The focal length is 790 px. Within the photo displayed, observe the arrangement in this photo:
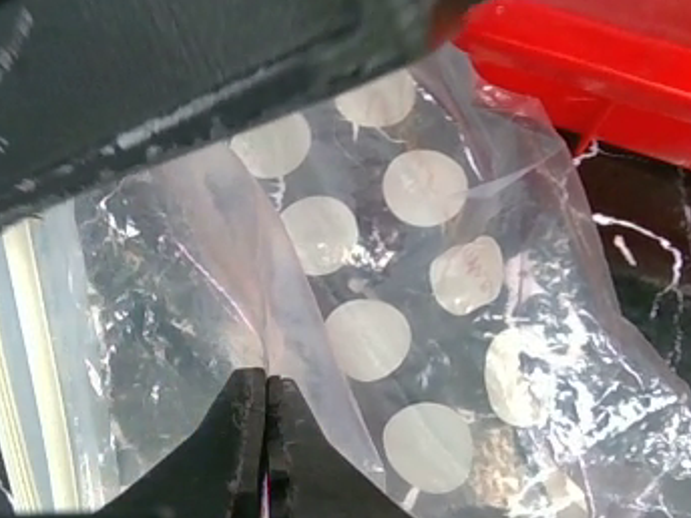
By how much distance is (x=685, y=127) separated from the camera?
23.2 cm

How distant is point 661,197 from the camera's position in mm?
278

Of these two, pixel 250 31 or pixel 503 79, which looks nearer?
pixel 250 31

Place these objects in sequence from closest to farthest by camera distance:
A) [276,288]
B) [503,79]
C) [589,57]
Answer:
[589,57] → [503,79] → [276,288]

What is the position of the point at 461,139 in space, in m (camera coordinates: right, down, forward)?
(0.041, -0.042, 0.286)

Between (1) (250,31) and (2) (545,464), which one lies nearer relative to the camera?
(1) (250,31)

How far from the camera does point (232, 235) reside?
11.03 inches

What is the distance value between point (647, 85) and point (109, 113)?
160mm

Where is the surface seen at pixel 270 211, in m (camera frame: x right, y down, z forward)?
(-0.027, -0.017, 0.283)

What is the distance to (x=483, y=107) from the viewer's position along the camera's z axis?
27.9cm

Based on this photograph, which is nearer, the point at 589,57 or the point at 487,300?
the point at 589,57

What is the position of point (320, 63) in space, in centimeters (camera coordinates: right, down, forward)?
(-0.2, -1.6, 6.6)

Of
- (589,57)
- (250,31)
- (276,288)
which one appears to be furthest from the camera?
(276,288)

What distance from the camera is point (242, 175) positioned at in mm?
286

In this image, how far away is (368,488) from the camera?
0.096m

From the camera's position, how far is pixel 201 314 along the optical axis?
0.274 m

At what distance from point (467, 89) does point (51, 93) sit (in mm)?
220

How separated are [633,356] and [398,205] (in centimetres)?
9.3

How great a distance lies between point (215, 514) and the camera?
8.2 cm

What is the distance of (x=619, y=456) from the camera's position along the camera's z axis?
259 millimetres

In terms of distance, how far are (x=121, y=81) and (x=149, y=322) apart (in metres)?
0.203

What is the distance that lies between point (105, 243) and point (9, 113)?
19.8cm
